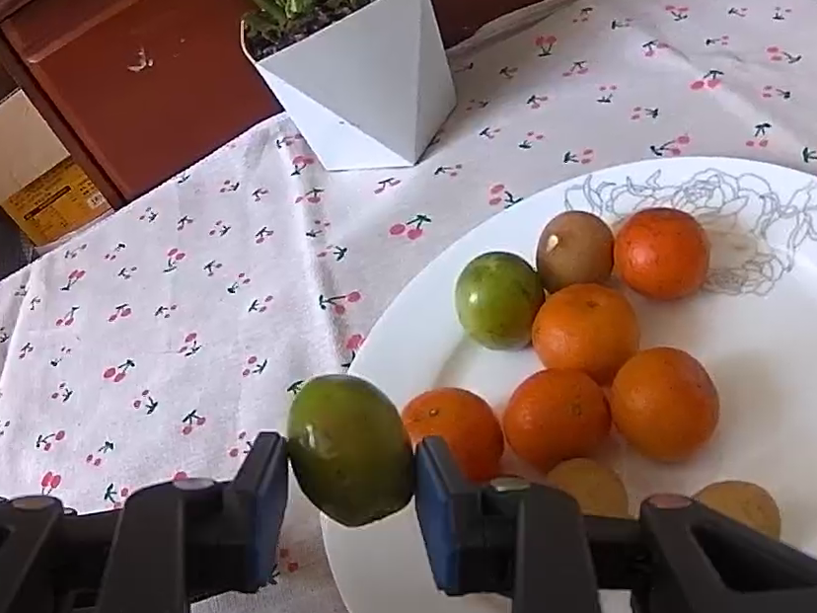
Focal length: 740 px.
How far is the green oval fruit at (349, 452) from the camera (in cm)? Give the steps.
Real size ≈ 3.0 cm
Endpoints: (319, 376), (377, 521)
Apparent size = √((377 - 319)² + (521 - 376)²) = 156 px
Depth = focal length · real size / apparent size = 740 · 3.0 / 156 = 14.2 cm
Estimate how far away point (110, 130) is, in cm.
41.9
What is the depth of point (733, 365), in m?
0.195
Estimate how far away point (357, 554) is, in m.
0.198
